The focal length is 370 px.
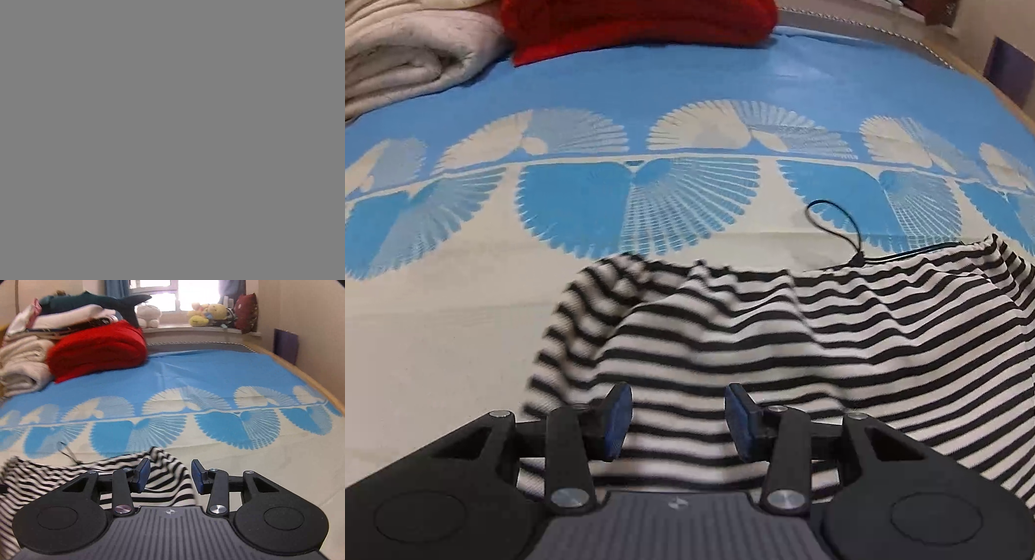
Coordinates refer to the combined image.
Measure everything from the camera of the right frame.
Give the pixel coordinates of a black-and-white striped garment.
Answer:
(839,348)

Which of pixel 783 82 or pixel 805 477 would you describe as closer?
pixel 805 477

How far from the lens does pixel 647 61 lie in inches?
23.11

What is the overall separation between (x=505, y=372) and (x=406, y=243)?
0.214 metres

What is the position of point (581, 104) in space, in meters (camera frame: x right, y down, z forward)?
(-0.155, -0.259, 0.478)

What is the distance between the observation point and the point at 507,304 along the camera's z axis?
0.271 metres

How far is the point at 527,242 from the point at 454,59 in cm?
56.1

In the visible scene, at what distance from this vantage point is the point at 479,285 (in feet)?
0.923

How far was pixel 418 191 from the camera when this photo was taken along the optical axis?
359mm

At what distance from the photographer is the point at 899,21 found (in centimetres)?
96.1

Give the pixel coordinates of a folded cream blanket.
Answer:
(396, 53)

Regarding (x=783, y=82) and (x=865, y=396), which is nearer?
(x=865, y=396)

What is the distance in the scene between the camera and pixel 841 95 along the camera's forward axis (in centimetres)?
55.3

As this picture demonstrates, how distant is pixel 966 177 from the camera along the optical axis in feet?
1.442

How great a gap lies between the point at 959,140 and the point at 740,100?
425 millimetres

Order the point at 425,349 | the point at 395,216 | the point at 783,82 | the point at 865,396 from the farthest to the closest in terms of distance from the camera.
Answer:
the point at 783,82 > the point at 395,216 > the point at 425,349 > the point at 865,396

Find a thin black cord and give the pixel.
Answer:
(839, 225)

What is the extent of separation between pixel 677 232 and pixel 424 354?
245 millimetres

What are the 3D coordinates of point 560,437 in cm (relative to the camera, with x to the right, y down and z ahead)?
(-3.1, 3.8, 7.9)

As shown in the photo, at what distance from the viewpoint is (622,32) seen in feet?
1.990
